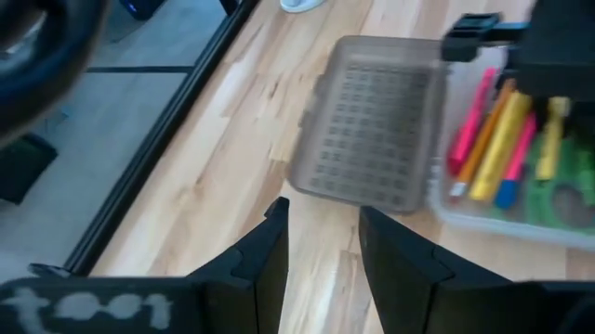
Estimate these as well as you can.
### In terms of depth, which comes first from the camera: the yellow pen at (515, 111) or the grey dotted lid?
The yellow pen.

### Depth of the orange pencil from the viewer? I need it in inches.
~11.3 inches.

### Determine whether the grey dotted lid is narrower than 4.9 inches.
Nope.

